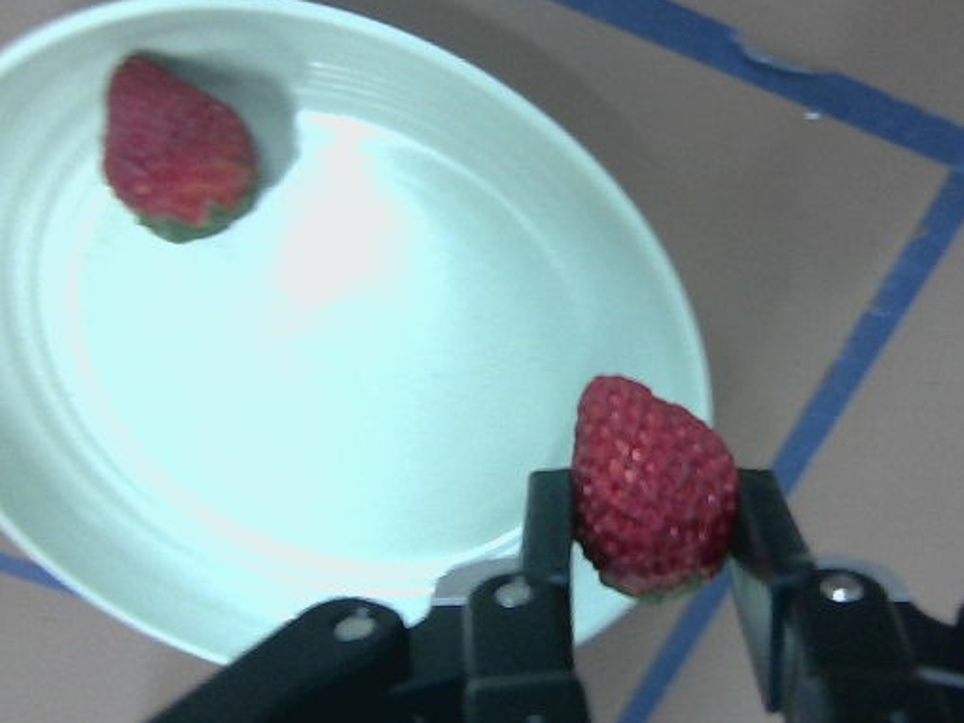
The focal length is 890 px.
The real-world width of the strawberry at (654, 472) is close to 3 cm.
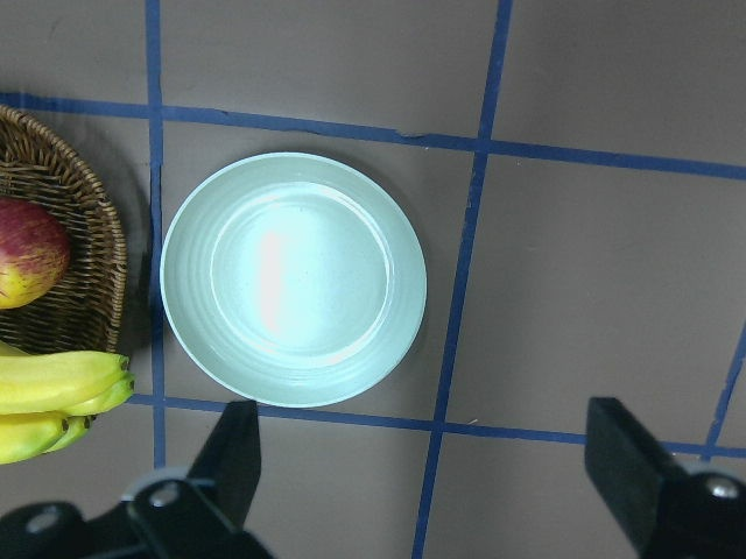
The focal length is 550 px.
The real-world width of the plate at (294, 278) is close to 20 cm.
